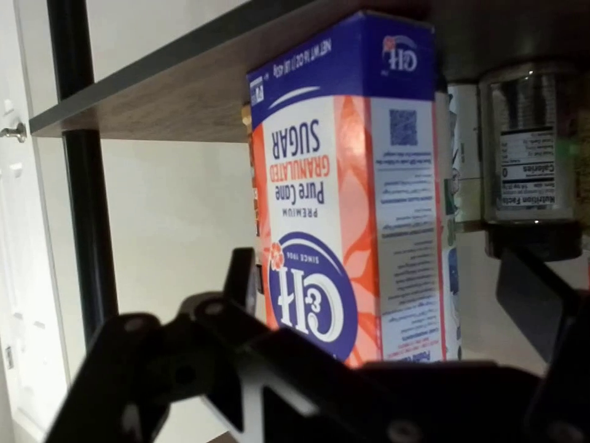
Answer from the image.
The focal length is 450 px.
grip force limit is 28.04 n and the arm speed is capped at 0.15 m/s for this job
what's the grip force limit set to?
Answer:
the grip force limit is 28.04 n.
How far does the camera sit from the box @ (345, 203)? Use a full sentence.
Answer:
Seen from the camera, the box @ (345, 203) lies at a depth of 18.0 cm.
Need depth of pixel (400, 208) from the camera. Tell me briefly.
Answer:
In camera coordinates, pixel (400, 208) has a depth of 17.6 cm.
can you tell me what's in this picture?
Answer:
an upside-down view of a c&h sugar box and a clear container with a dark lid by a dark shelf, with black gripper parts in front.
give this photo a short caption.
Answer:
a black gripper near upside-down groceries on a shelf.
How much farther off is pixel (99, 67) than pixel (67, 64)? Use a full sentence.
Answer:
With pixel (67, 64) set to zero depth, pixel (99, 67) sits at 80.2 cm.
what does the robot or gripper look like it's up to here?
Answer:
reaching for an item on a shelf
